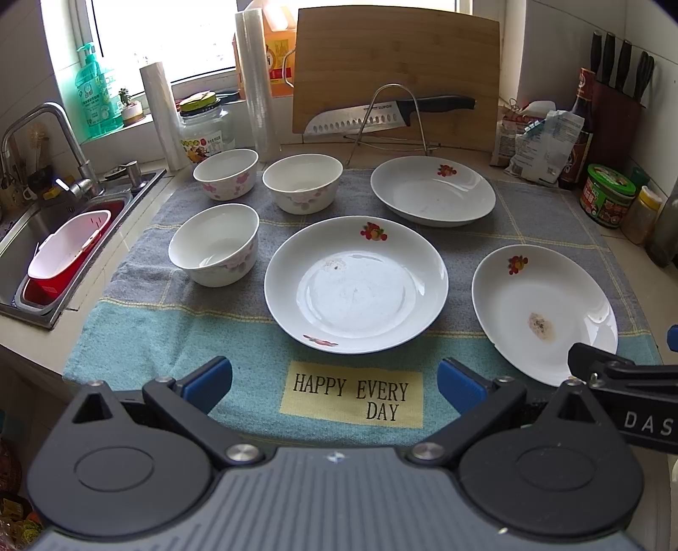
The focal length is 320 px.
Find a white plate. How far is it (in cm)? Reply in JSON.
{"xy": [342, 291], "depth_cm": 33.0}
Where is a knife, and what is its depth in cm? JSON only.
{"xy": [387, 115], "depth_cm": 46.3}
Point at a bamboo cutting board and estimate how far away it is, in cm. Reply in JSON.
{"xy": [351, 50], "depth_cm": 42.8}
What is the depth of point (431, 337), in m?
0.292
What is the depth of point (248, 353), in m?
0.293
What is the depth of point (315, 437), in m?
0.236
